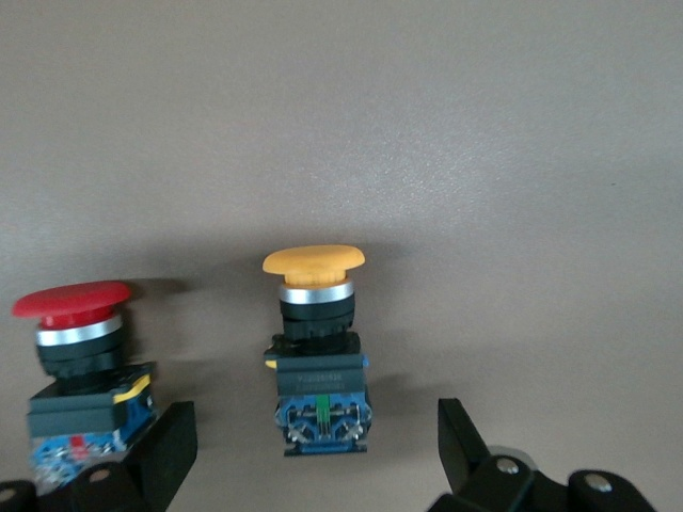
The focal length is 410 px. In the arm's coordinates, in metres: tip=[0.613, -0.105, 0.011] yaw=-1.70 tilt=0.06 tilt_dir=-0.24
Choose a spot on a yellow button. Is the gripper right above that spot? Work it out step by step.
Yellow button: pixel (312, 266)
Where the gripper would land: (316, 407)
Offset right in the image: about 0.000 m
Offset up in the image: about 0.057 m
Image right, in the arm's axes = (cos(yaw), sin(yaw)) = (cos(-1.70), sin(-1.70)) = (-0.129, -0.992)
Image up, in the arm's axes = (-sin(yaw), cos(yaw)) = (0.992, -0.129)
Move = offset right * image right + offset up * image up = 0.000 * (-0.129, -0.992) + 0.057 * (0.992, -0.129) = (0.057, -0.007) m
Goal = tip + move = (0.613, -0.105) + (0.057, -0.007) = (0.670, -0.112) m
Distance to move = sqrt(0.057^2 + (-0.007)^2) = 0.057 m
Lined up (within 0.02 m)? 0.057 >= 0.02, so no
